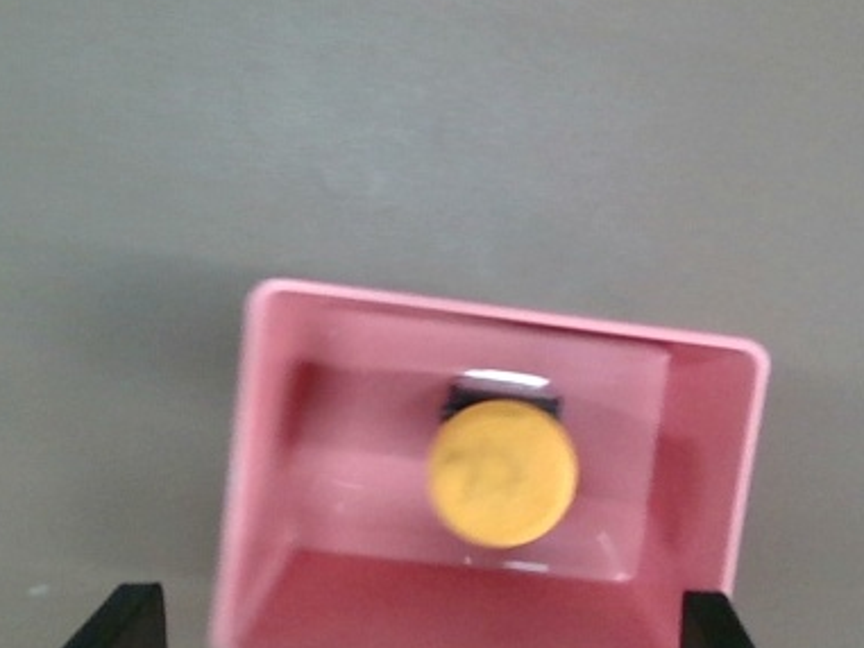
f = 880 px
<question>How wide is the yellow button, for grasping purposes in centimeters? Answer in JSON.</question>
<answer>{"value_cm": 3.9}</answer>
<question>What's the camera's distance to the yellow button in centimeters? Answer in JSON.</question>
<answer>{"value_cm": 23.0}</answer>
